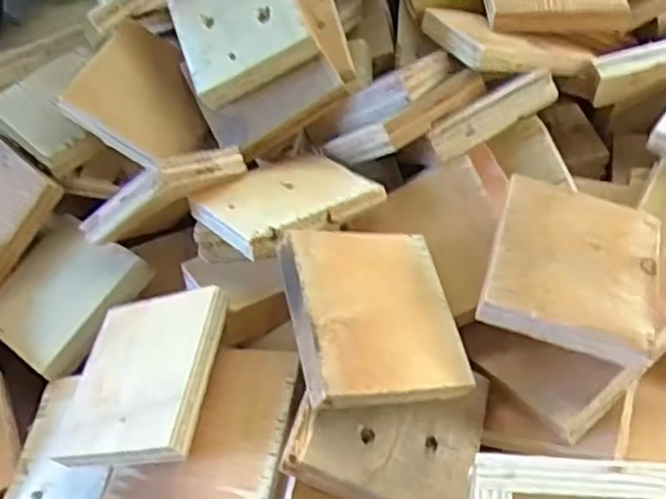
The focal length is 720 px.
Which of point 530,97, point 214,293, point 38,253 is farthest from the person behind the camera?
point 38,253

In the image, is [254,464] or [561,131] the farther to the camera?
[561,131]

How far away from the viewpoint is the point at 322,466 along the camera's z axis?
0.327 meters

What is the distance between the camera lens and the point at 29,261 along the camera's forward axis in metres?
0.493

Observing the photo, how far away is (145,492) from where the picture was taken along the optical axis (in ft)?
1.169

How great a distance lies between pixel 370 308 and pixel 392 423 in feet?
0.187

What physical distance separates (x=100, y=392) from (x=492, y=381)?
0.209 m

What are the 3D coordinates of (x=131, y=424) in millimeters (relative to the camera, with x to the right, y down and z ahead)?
(-100, 87, 359)

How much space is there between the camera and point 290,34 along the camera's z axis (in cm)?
45.2

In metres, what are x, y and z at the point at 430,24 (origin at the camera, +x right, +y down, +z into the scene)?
(0.069, -0.159, 0.503)

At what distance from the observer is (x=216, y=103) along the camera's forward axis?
47.1 cm

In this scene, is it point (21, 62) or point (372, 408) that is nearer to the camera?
point (372, 408)

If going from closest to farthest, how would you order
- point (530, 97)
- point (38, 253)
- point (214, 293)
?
point (214, 293)
point (530, 97)
point (38, 253)

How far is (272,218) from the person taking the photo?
0.398 meters

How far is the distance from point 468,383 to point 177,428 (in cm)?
14.6

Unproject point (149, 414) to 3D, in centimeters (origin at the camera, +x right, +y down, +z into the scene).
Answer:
(-8.9, 8.0, 35.4)

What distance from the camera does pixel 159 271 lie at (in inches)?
18.37

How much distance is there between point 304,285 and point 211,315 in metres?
0.057

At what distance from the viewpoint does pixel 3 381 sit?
0.451m

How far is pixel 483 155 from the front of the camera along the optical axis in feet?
1.497

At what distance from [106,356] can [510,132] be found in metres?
0.280

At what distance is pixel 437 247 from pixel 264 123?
0.460ft
